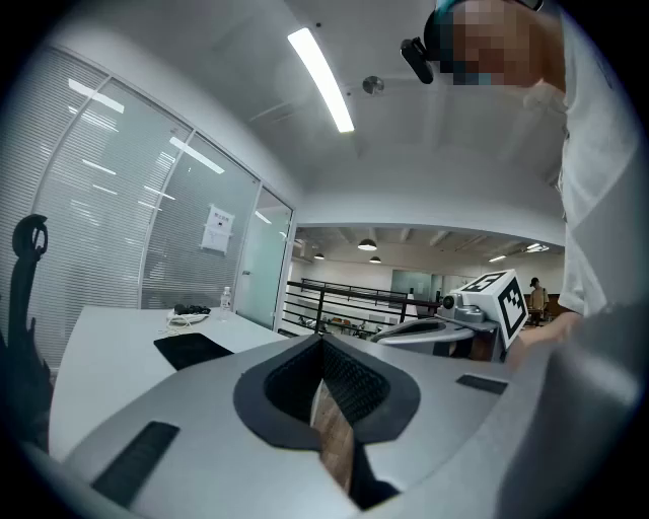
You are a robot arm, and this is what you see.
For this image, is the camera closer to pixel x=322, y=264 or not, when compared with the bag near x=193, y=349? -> No
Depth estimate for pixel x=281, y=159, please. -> Roughly 2.27 metres
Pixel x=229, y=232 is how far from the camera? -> Roughly 1.64 metres
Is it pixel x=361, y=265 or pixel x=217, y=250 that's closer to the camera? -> Pixel x=217, y=250
